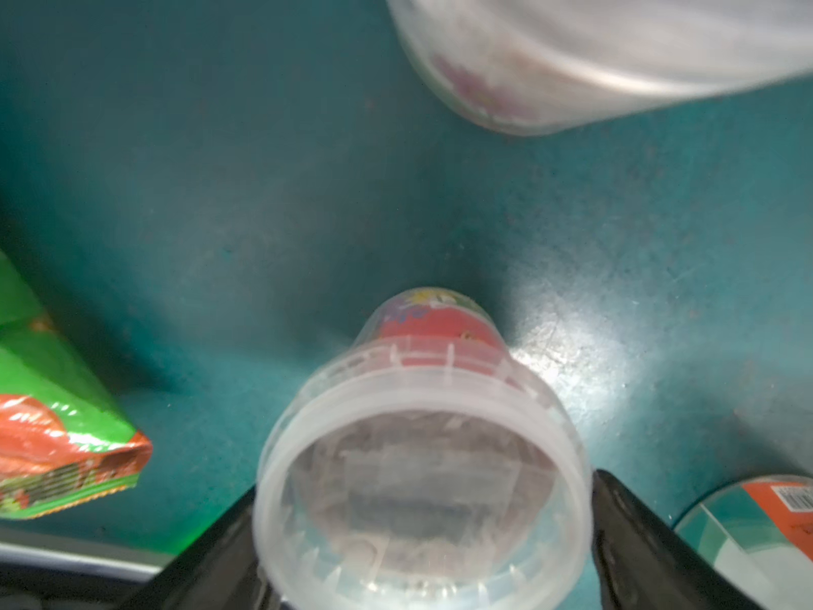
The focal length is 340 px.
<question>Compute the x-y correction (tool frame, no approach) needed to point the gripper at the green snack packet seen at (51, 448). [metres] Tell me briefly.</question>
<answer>Jog 0.120 m left and 0.001 m up.</answer>
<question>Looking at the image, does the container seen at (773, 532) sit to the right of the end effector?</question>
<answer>Yes.</answer>
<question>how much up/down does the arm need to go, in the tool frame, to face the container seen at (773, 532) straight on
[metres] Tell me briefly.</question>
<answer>Looks like 0.048 m down.</answer>
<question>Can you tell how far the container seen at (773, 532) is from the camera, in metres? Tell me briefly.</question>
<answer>Maybe 0.132 m.</answer>
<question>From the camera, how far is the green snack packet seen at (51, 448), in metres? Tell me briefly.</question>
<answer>0.105 m.</answer>
